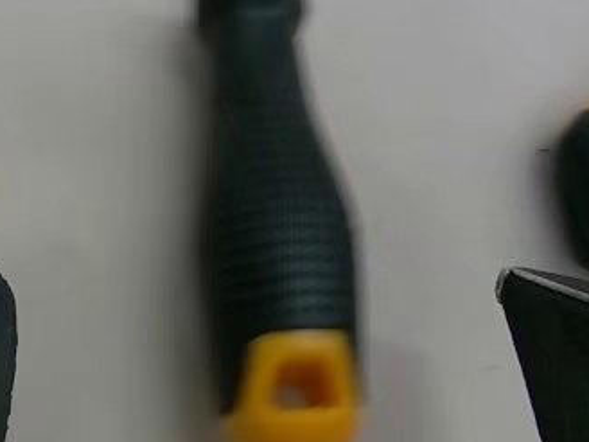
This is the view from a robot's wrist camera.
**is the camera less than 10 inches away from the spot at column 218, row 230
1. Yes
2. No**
1. Yes

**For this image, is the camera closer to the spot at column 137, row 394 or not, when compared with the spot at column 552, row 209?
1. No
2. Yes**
2. Yes

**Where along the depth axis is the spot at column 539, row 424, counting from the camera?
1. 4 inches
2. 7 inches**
1. 4 inches

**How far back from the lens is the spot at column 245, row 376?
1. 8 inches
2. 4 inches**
2. 4 inches

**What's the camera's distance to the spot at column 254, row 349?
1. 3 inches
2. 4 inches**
2. 4 inches

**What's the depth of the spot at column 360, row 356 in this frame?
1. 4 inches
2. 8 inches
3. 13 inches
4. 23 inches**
1. 4 inches

